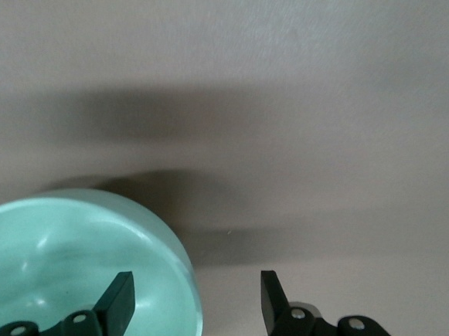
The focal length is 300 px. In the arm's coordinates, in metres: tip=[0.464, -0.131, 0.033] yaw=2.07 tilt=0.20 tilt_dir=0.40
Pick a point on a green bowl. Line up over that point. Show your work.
Green bowl: pixel (47, 252)
Where the gripper would land: (197, 283)
Error right in the image ≈ -0.098 m
Error up in the image ≈ 0.002 m
Image right, in the arm's axes = (cos(yaw), sin(yaw)) = (cos(2.07), sin(2.07)) = (-0.479, 0.878)
Image up, in the arm's axes = (-sin(yaw), cos(yaw)) = (-0.878, -0.479)
Move = error right × image right + error up × image up = -0.098 × (-0.479, 0.878) + 0.002 × (-0.878, -0.479) = (0.045, -0.087) m
New position = tip + move = (0.464, -0.131) + (0.045, -0.087) = (0.509, -0.218) m
Distance to move = √(0.045² + (-0.087)²) = 0.098 m
Lined up already (within 0.02 m)? 0.098 ≥ 0.02, so no
